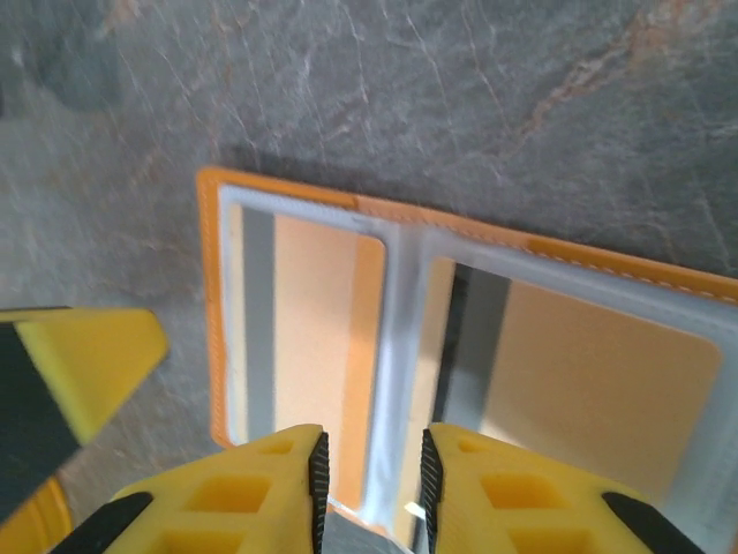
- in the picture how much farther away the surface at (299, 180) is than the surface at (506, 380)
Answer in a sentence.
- Depth difference is 2.9 cm.
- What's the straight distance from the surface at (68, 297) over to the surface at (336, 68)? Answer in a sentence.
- The distance is about 21.4 cm.
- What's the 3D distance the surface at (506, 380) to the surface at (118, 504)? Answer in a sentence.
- That's roughly 7.5 cm.
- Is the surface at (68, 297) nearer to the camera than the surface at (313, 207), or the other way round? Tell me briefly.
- The surface at (313, 207), it seems.
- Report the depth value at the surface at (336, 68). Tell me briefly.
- Estimated at 11.2 cm.
